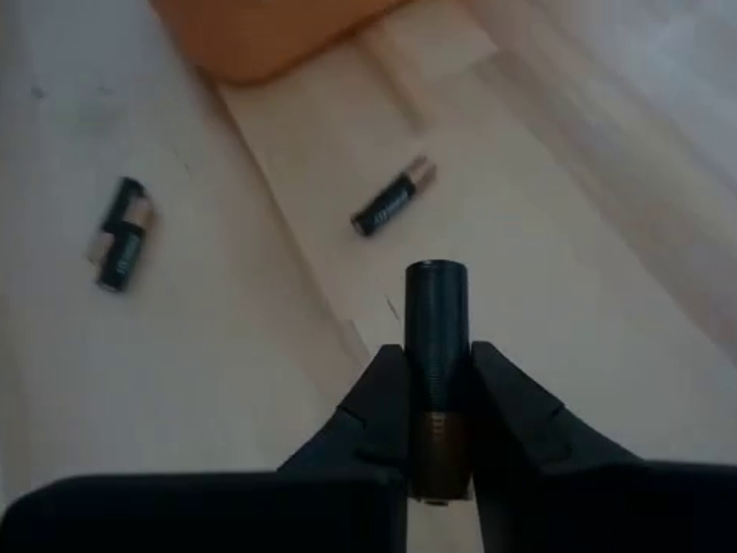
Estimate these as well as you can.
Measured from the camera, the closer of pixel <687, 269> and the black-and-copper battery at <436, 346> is the black-and-copper battery at <436, 346>.
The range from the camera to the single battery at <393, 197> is 20.8cm.
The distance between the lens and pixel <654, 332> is 17.2cm.
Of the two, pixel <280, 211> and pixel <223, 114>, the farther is pixel <223, 114>.
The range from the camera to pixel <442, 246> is 20.1cm.
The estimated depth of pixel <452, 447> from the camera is 8.7cm.
